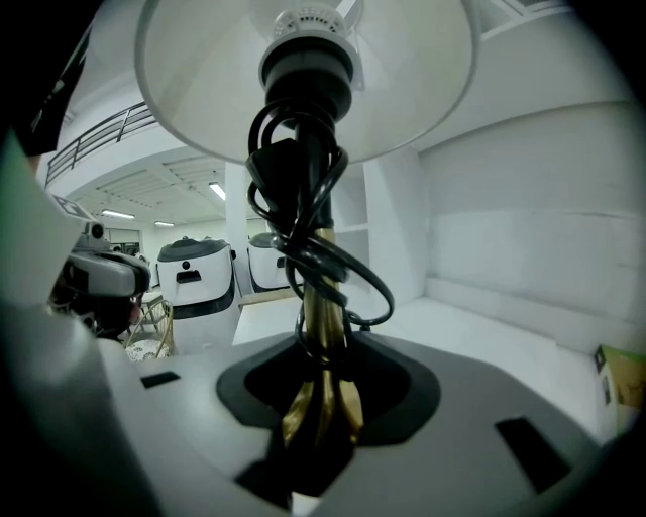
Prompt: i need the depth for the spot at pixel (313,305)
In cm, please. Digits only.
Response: 8.6

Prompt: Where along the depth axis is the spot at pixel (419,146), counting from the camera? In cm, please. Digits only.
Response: 36.8

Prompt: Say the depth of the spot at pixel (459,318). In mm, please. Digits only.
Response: 296

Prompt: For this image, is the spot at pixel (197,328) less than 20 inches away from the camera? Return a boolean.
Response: false

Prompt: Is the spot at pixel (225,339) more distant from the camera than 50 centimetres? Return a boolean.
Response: true

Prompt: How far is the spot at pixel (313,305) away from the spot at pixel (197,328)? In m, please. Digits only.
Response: 1.196

